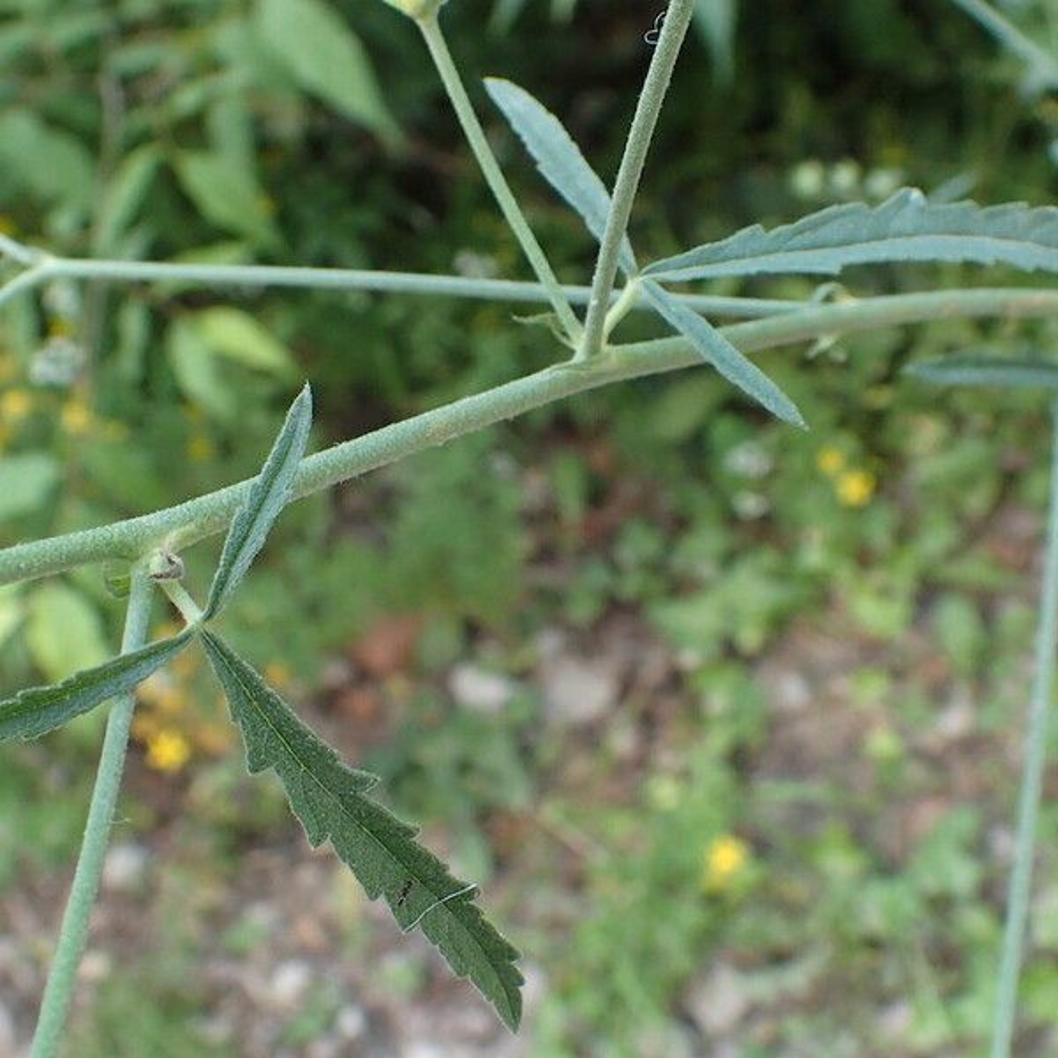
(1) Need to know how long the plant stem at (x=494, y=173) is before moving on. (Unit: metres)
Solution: around 0.043 m
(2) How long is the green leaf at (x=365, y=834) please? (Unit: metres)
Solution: around 0.050 m
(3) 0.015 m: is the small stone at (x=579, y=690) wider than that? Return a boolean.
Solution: true
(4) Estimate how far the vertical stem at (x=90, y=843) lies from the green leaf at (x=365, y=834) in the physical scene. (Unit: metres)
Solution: around 0.028 m
